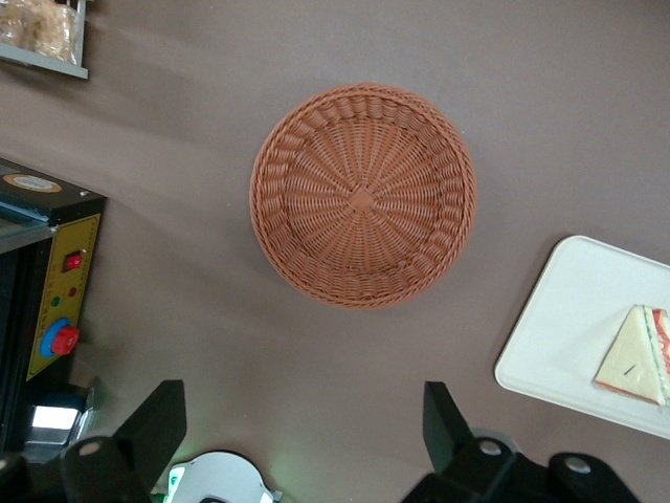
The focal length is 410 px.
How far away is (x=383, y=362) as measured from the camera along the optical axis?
0.651 metres

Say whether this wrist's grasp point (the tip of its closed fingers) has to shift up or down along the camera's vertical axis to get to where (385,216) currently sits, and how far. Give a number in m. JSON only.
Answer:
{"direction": "up", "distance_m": 0.109}

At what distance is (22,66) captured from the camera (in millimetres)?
540

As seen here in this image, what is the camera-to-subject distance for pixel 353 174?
555mm

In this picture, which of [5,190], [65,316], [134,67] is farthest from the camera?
[65,316]

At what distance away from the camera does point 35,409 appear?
581mm

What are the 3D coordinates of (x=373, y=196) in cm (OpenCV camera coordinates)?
(4.9, -8.4, 56.2)

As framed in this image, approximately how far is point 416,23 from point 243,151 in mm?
282

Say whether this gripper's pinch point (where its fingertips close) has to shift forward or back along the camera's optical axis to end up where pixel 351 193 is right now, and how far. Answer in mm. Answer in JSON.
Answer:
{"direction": "forward", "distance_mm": 399}

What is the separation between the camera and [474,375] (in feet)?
2.148

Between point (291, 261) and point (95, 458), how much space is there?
469mm

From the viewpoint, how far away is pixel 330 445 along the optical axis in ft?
2.282

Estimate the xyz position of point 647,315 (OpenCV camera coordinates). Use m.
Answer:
(0.471, 0.090, 0.614)

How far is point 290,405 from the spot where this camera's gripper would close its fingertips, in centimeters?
55.1

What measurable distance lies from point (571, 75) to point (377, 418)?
0.583m

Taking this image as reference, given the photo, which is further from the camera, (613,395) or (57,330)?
(613,395)

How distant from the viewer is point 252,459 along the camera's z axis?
0.705 meters

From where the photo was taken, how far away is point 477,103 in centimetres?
54.3

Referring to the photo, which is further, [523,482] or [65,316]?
[65,316]

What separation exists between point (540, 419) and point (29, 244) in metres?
0.781

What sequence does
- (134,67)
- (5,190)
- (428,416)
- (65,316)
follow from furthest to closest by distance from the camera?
(65,316), (134,67), (5,190), (428,416)

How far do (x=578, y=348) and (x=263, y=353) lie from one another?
19.65 inches

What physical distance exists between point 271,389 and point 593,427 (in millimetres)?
542

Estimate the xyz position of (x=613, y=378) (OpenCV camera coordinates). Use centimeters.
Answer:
(44.1, 19.4, 64.4)

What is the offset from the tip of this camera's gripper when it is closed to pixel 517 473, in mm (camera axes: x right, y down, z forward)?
(56, 1, -64)

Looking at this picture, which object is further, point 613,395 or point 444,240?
point 613,395

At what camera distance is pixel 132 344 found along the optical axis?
65.0 cm
